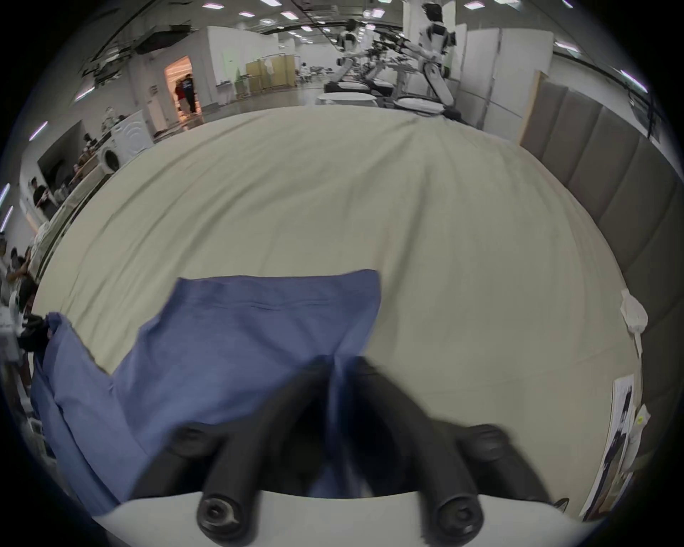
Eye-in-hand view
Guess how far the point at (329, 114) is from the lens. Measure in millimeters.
442 millimeters.

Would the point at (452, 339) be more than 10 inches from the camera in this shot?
No.

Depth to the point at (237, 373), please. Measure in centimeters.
10.1 centimeters.

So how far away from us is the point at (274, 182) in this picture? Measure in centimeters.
22.0 centimeters.

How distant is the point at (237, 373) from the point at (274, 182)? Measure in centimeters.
20.9 centimeters.

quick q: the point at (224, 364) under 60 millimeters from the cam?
No.

